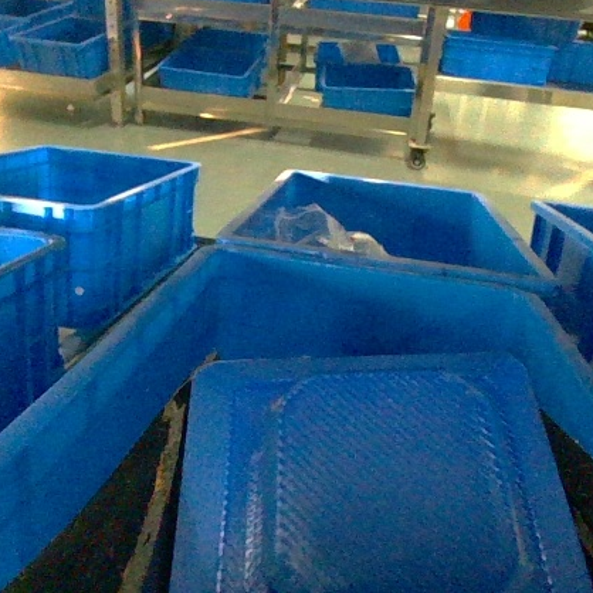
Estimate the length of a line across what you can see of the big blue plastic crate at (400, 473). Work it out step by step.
Actual span: about 4.4 cm
Opposite edges: (183, 473), (558, 473)
Span in the image = 558 - 183 = 375 px
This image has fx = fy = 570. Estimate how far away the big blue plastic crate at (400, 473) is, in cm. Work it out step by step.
Distance from the camera = focal length * actual span / span in the image = 570 * 4.4 / 375 = 6.7 cm
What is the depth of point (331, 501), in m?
0.06
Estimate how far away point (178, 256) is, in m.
0.99
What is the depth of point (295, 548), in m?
0.06
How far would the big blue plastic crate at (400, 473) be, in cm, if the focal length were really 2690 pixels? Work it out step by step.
Distance from the camera = focal length * actual span / span in the image = 2690 * 4.4 / 375 = 31.6 cm
